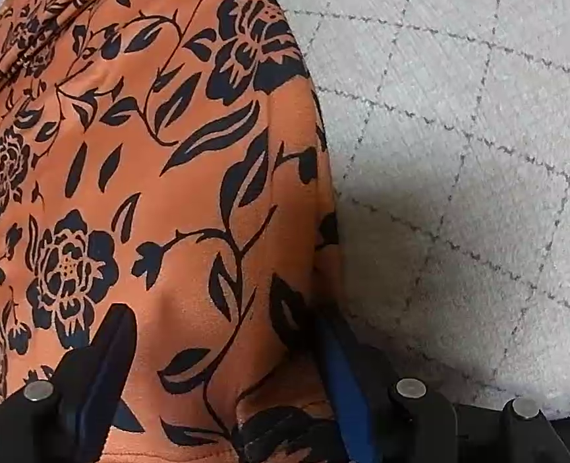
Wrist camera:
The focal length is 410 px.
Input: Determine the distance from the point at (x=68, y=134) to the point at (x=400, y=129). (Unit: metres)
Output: ~0.182 m
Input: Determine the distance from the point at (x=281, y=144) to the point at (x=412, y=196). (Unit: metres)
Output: ~0.046 m
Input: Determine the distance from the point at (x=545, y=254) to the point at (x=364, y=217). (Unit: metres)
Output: ~0.058 m
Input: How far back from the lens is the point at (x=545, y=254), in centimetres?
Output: ~9.9 cm
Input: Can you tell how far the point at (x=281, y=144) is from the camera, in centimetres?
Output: ~13.2 cm
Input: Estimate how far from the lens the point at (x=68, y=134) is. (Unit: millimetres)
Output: ~206 mm
